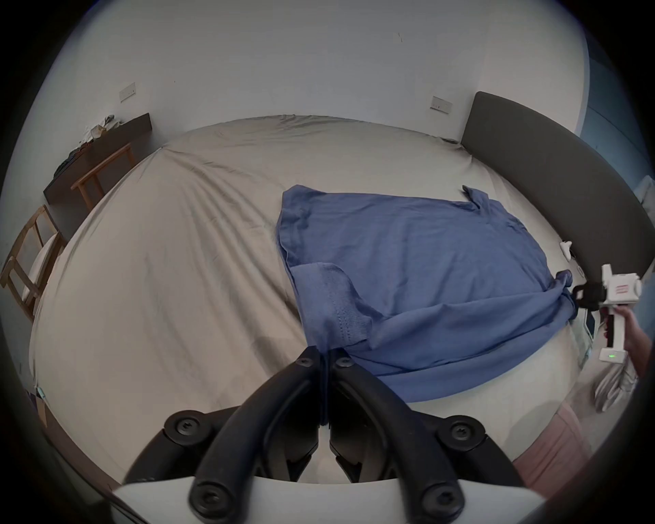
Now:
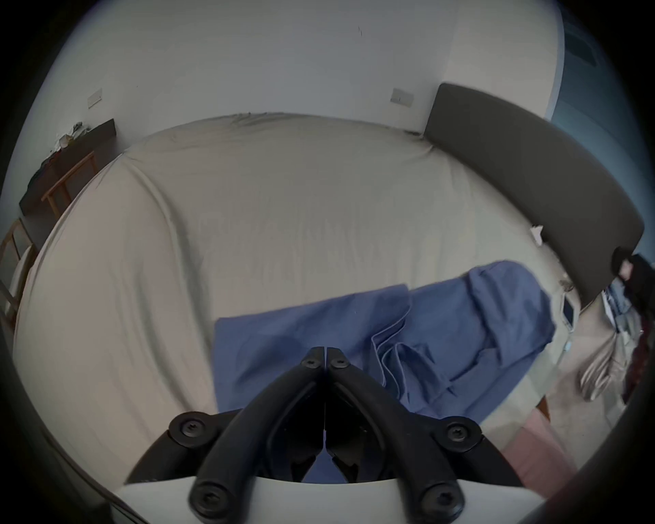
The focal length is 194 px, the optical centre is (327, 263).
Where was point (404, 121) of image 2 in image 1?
[442, 130]
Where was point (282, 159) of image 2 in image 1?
[348, 165]
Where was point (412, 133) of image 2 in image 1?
[450, 142]
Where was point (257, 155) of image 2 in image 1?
[322, 159]
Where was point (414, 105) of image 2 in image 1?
[452, 114]
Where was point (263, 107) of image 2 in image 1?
[307, 110]
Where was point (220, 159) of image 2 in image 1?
[285, 160]
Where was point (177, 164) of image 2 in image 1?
[237, 160]
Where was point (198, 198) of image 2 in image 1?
[277, 197]
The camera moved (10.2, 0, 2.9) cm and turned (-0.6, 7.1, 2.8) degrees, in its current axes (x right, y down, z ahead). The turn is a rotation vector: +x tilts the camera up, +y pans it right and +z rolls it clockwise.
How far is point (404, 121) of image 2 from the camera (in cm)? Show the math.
Match in image 1: (442, 130)
Lens distortion: too large to triangulate
Depth ≈ 111.7 cm
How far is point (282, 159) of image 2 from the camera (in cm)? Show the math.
Match in image 1: (348, 165)
Lens distortion: too large to triangulate
Depth ≈ 45.2 cm
